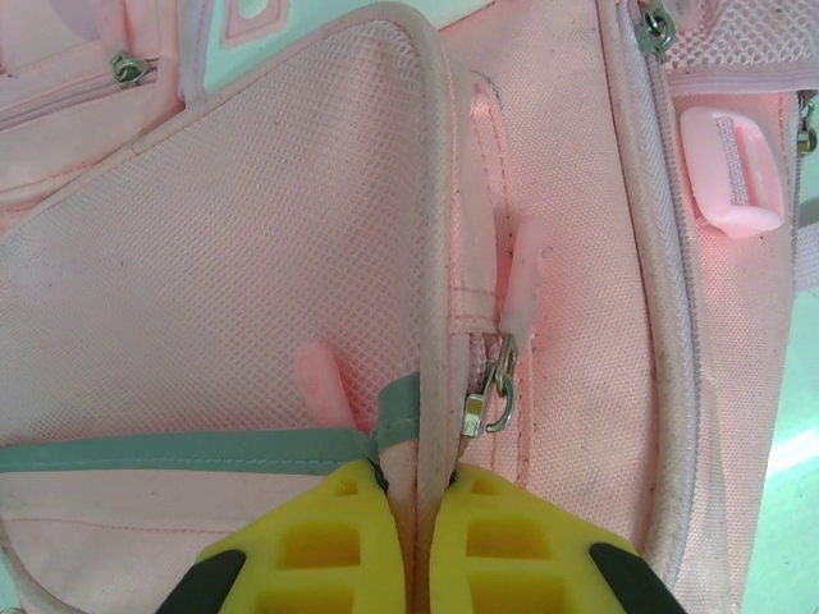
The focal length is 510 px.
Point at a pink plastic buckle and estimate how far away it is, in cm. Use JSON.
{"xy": [730, 156], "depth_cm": 13.2}
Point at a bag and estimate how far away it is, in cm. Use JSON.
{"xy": [367, 237], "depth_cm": 11.0}
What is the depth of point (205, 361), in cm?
13.6
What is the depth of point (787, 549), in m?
0.225
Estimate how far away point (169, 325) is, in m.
0.145
